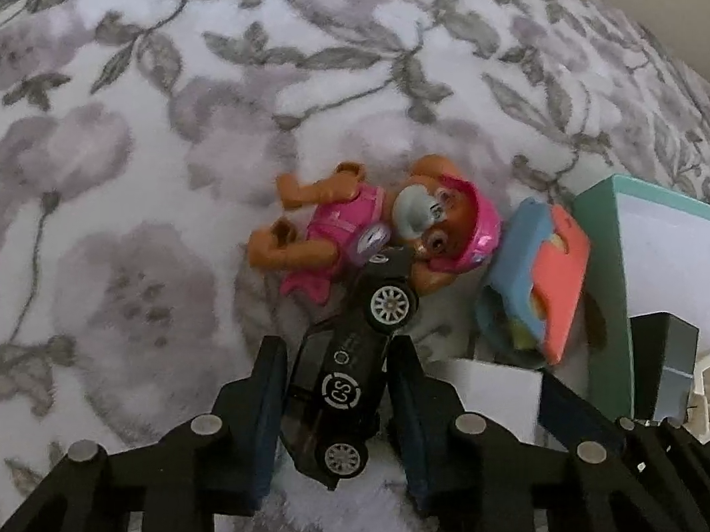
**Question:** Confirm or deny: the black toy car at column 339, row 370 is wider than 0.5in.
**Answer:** yes

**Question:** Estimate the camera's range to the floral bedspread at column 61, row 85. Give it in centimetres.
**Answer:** Maybe 14cm.

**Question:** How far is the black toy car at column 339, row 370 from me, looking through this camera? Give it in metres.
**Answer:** About 0.10m from the camera.

